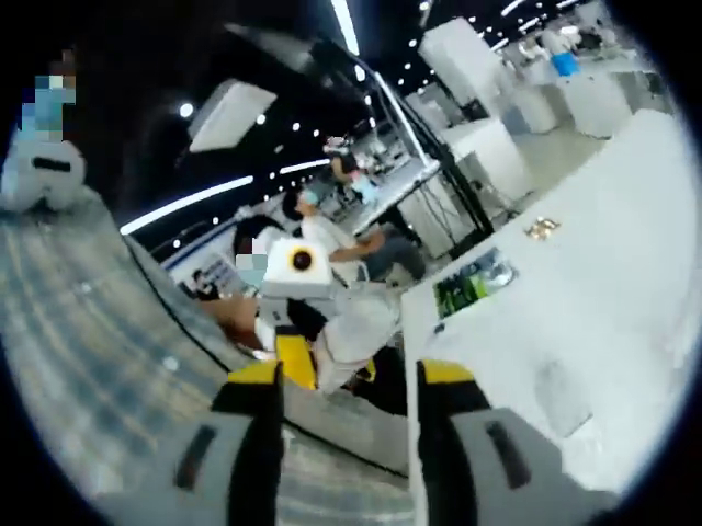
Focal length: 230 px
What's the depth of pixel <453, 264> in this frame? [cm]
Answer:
46.0 centimetres.
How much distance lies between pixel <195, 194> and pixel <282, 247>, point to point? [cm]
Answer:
400.6 centimetres.
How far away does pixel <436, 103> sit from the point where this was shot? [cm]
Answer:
401.7 centimetres.
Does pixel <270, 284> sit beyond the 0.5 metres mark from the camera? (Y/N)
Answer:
N.
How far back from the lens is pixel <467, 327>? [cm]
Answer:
31.0 centimetres.
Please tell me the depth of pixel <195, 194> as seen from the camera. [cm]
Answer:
312.9 centimetres.
